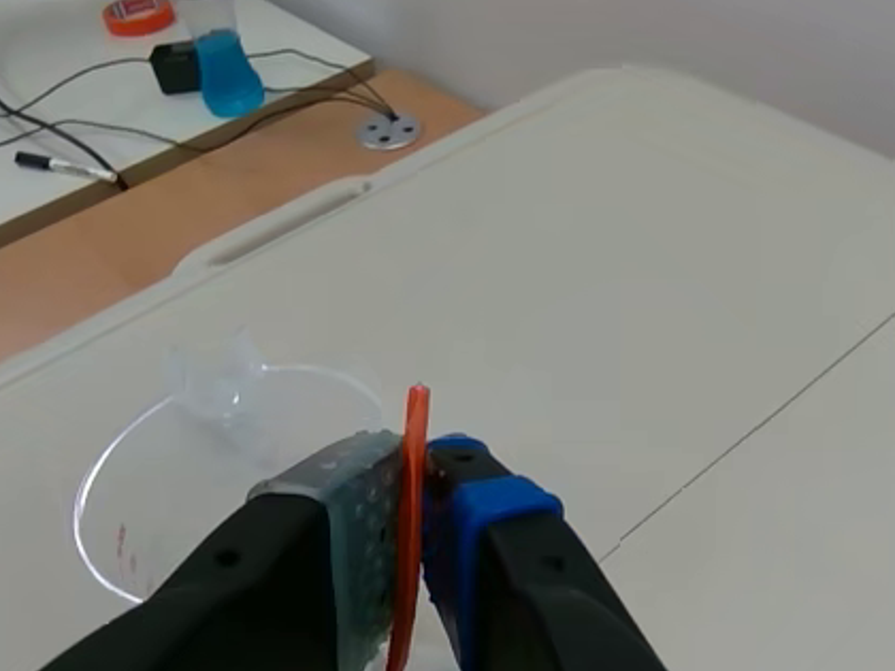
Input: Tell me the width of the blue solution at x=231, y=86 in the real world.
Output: It measures about 58 millimeters.
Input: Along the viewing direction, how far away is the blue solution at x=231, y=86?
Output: Its depth is about 931 millimeters.
